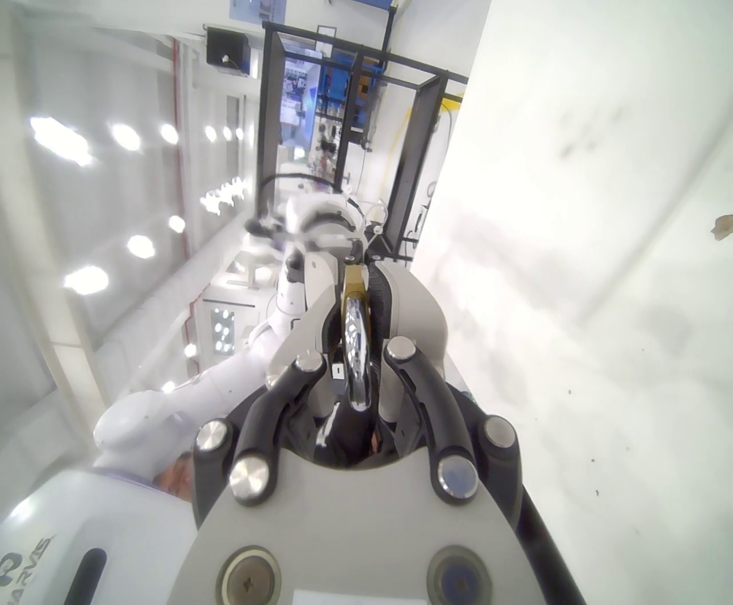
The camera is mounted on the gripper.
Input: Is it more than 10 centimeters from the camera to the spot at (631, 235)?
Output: Yes
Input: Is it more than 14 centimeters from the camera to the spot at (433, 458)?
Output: No
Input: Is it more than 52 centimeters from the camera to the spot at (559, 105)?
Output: No
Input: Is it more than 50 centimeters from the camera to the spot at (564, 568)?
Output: No
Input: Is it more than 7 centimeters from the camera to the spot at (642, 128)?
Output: Yes
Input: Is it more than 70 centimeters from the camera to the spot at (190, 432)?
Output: No
